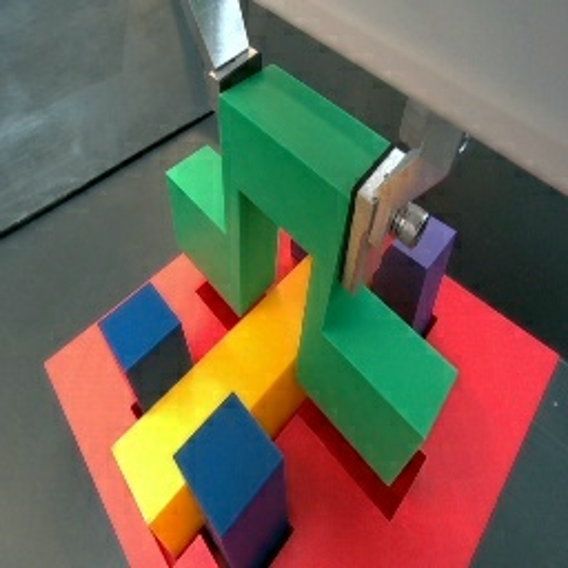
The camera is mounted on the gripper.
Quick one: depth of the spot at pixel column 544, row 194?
Relative to the camera, the spot at pixel column 544, row 194 sits at a depth of 25 cm.
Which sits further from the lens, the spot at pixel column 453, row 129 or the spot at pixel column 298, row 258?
Measured from the camera, the farther of the spot at pixel column 298, row 258 and the spot at pixel column 453, row 129 is the spot at pixel column 298, row 258.
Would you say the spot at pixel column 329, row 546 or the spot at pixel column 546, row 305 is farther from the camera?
Of the spot at pixel column 329, row 546 and the spot at pixel column 546, row 305, the more distant from the viewpoint is the spot at pixel column 546, row 305.
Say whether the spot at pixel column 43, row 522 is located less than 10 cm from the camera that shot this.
No
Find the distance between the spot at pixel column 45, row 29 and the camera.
The camera sees the spot at pixel column 45, row 29 at a depth of 41 cm.
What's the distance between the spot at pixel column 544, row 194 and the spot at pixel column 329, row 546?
The segment joining the spot at pixel column 544, row 194 and the spot at pixel column 329, row 546 has a length of 24 cm.
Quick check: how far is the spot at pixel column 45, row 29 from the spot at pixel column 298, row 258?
Measured in 3D, the distance from the spot at pixel column 45, row 29 to the spot at pixel column 298, row 258 is 40 cm.
